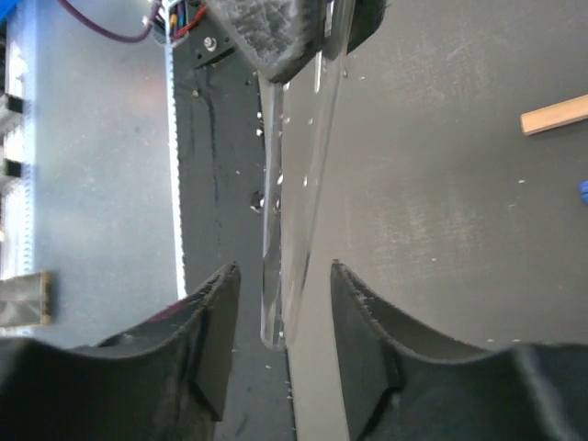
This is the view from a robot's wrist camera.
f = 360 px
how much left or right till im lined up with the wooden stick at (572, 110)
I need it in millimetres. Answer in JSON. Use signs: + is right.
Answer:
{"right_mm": 164}
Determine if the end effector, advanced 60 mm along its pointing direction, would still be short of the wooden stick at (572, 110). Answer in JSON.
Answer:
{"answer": true}
